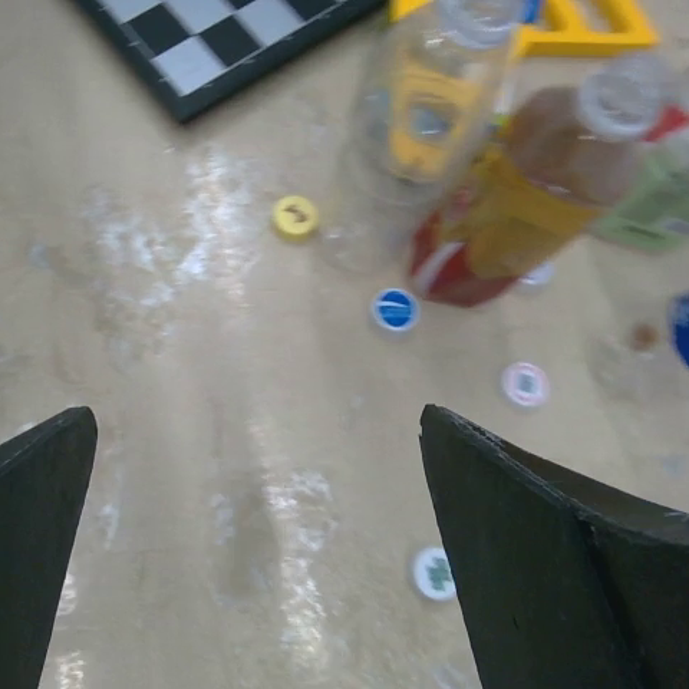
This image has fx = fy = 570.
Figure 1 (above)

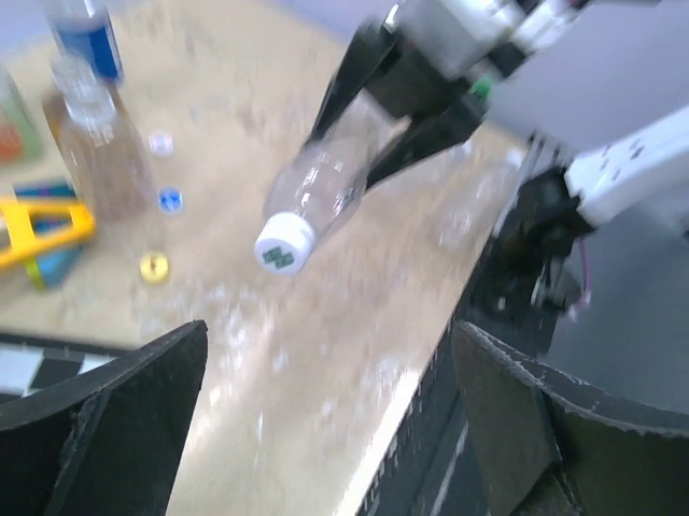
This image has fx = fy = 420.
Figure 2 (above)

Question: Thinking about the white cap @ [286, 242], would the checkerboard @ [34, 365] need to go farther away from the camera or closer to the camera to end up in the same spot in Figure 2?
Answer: closer

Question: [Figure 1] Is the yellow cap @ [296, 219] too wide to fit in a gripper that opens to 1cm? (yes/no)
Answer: yes

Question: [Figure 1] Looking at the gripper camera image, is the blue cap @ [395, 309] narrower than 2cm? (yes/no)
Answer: no

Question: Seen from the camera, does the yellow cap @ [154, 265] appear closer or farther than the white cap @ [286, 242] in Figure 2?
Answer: farther

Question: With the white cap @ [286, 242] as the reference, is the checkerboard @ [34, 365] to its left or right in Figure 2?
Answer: left

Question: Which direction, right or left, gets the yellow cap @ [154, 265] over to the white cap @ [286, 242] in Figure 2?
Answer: right

